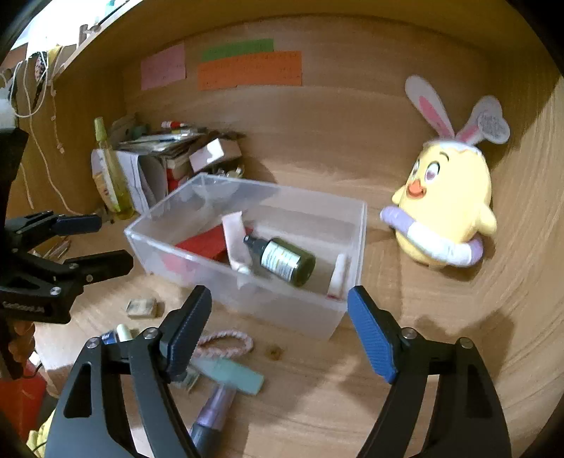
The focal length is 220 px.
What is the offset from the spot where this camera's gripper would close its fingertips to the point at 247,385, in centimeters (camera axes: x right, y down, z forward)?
(-2.8, 9.4, 2.4)

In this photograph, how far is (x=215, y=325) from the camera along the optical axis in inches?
8.38

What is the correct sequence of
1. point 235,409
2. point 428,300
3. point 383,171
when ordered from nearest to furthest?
point 235,409 → point 428,300 → point 383,171

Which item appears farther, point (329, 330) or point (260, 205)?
point (260, 205)

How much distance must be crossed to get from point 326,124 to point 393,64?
162mm

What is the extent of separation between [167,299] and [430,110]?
44.5cm

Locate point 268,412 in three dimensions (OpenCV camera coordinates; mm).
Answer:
(-9, 154, 141)

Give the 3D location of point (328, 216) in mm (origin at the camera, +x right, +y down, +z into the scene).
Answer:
(68, -24, 293)

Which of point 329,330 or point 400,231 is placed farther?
point 400,231

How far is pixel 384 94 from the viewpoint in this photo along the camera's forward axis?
262 millimetres

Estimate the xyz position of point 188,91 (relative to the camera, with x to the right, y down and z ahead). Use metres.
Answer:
(-0.186, -0.296, 0.354)

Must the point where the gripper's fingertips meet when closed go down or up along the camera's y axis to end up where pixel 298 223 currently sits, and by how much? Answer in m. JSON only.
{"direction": "up", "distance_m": 0.052}

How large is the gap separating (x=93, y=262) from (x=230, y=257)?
170 millimetres

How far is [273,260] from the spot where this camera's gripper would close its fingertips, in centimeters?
10.6

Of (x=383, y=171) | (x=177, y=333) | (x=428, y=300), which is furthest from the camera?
(x=383, y=171)

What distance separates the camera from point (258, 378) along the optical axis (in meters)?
0.16

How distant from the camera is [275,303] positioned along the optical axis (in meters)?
0.18

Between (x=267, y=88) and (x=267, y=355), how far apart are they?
393 mm

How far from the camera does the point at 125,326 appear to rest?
7.31 inches

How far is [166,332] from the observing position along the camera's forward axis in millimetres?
69

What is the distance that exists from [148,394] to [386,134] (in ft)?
1.30

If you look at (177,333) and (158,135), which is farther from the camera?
(158,135)

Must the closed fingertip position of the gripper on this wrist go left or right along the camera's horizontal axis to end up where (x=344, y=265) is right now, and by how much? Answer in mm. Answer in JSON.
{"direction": "right", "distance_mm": 81}

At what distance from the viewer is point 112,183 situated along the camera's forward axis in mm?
323

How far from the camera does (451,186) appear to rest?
18.7 cm

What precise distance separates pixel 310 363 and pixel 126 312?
0.23 m

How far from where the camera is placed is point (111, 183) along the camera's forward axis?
12.68 inches
